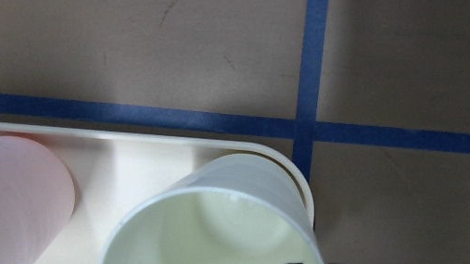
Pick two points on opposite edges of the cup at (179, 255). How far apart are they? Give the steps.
True span ≈ 7.1 cm
Opposite edges: (102, 257), (318, 252)
Span in the image = sqrt((318 - 102)^2 + (257 - 252)^2) = 216 px
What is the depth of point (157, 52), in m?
0.21
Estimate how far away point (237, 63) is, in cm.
20.6
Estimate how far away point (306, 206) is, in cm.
21.1
